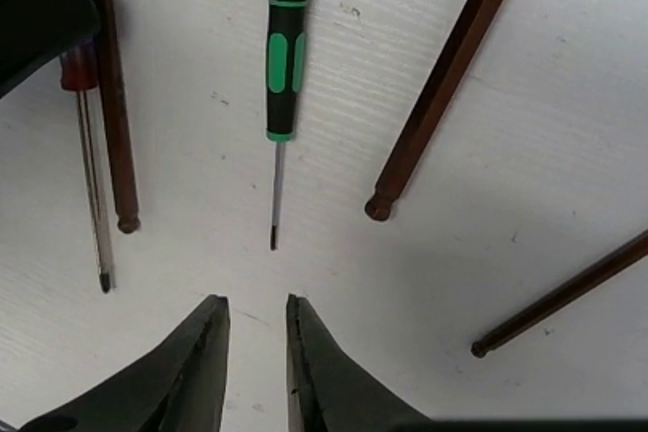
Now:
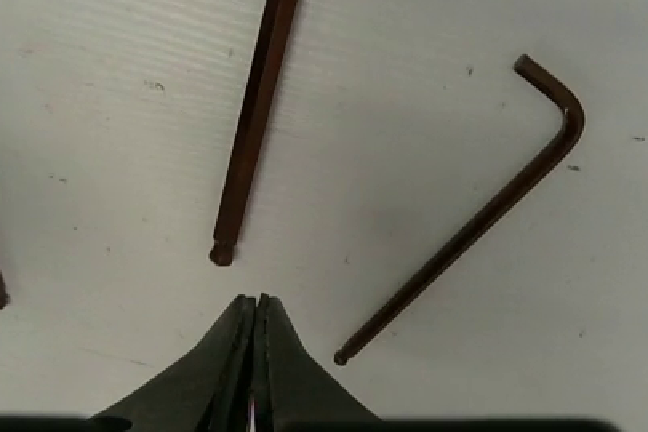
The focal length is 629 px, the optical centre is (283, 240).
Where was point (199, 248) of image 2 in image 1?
[354, 198]
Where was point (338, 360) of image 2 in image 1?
[476, 351]
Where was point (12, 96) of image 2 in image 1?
[194, 3]
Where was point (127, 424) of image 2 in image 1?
on the gripper
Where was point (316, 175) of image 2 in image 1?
[504, 134]
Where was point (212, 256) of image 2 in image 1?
[367, 208]
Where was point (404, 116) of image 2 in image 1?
[624, 79]
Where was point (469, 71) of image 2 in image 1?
out of view
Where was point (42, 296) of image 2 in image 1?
[170, 226]
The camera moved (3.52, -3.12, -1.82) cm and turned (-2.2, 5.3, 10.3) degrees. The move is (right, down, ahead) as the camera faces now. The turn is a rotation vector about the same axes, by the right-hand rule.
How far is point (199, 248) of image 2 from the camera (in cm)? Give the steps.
Match in image 1: (354, 198)
Lens distortion: small
With the camera's turn undone = (354, 198) rotated by (2.2, -5.3, -10.3) degrees = (285, 167)
Disparity in x = 285 - 199 = 86 px
Pixels from centre = 285 - 283 = 2 px
Depth = (focal length × move right - pixels from centre × move ahead) / disparity = (629 × 3.52 - 2 × (-1.82)) / 86 = (2214.08 - (-3.64)) / 86 = 2217.72 / 86 = 25.8 cm
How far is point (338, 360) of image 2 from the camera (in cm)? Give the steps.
Match in image 1: (476, 351)
Lens distortion: small
With the camera's turn undone = (476, 351) rotated by (2.2, -5.3, -10.3) degrees = (427, 294)
Disparity in x = 427 - 338 = 89 px
Pixels from centre = 427 - 283 = 144 px
Depth = (focal length × move right - pixels from centre × move ahead) / disparity = (629 × 3.52 - 144 × (-1.82)) / 89 = (2214.08 - (-262.08)) / 89 = 2476.16 / 89 = 27.8 cm
